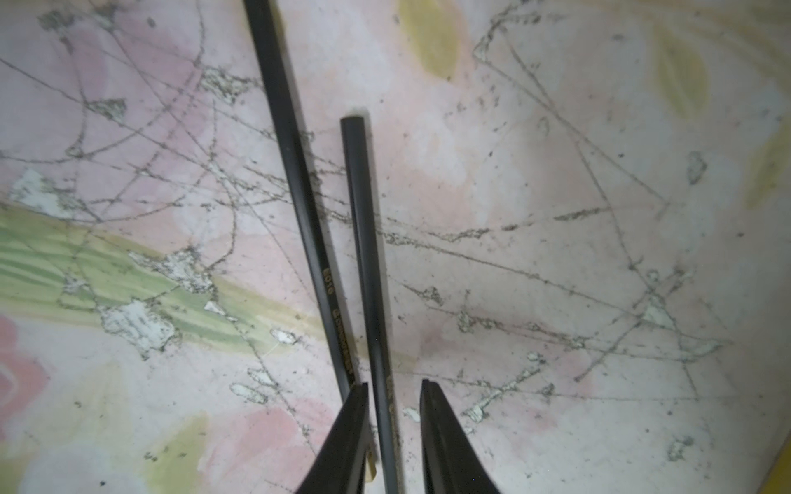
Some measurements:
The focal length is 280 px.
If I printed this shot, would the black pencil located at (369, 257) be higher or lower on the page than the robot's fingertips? higher
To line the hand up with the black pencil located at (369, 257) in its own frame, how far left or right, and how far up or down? left 0.9 centimetres / up 4.1 centimetres
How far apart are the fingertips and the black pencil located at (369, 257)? 4.6 centimetres
